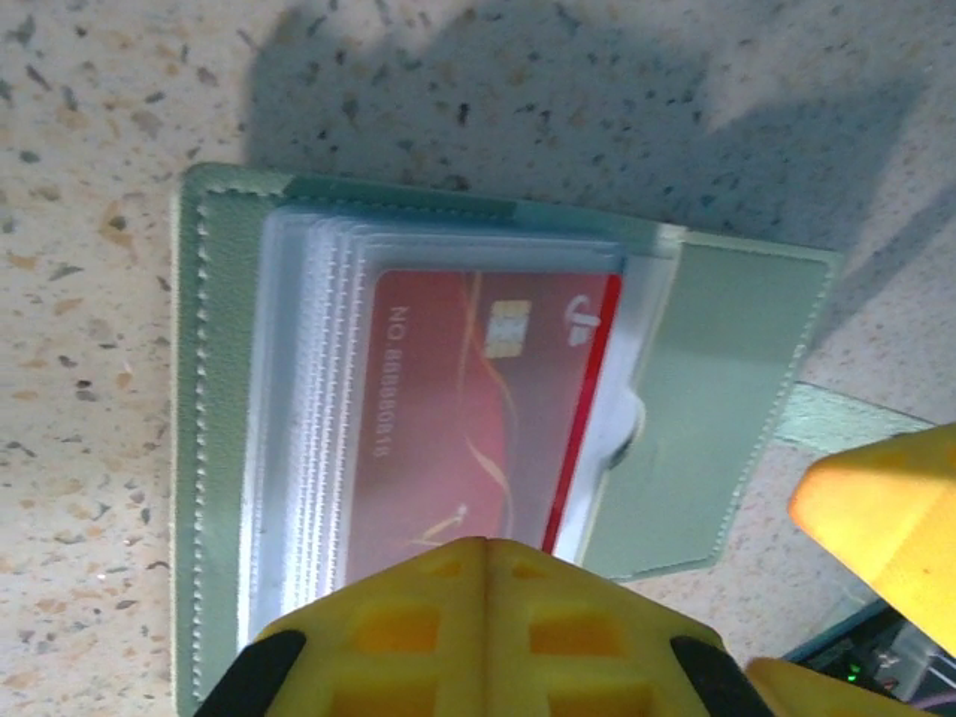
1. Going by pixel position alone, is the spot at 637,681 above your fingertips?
no
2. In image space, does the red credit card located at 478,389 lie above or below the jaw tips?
above
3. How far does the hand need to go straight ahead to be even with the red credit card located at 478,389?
2.5 centimetres
